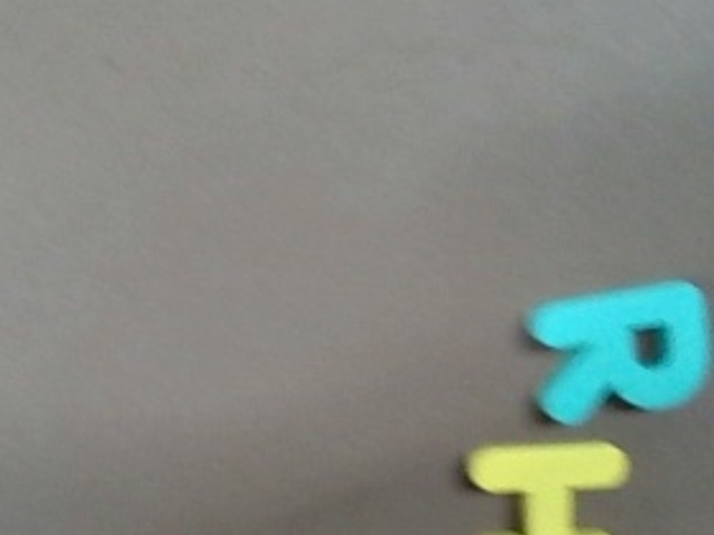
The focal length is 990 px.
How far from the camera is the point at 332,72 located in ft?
0.692

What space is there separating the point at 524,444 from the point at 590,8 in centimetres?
9.1

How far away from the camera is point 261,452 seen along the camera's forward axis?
213 millimetres

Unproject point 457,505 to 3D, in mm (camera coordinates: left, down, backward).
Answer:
(-22, 53, -216)

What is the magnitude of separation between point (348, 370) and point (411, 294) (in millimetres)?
21

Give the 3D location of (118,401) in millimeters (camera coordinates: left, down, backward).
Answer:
(52, 29, -211)

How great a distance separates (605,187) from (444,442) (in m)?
0.063

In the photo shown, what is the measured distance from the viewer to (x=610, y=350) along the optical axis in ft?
0.685

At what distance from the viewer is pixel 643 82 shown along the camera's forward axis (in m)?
0.215

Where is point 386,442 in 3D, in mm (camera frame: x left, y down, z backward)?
(-6, 38, -215)

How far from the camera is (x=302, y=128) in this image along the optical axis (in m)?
0.211

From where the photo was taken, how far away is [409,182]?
21.3cm

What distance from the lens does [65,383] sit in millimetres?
210

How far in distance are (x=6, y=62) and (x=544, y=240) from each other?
118 mm

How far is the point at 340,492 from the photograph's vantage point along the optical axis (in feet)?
0.705

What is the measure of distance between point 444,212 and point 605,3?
52mm

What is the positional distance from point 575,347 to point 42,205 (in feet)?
0.385

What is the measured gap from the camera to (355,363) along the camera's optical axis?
214 mm
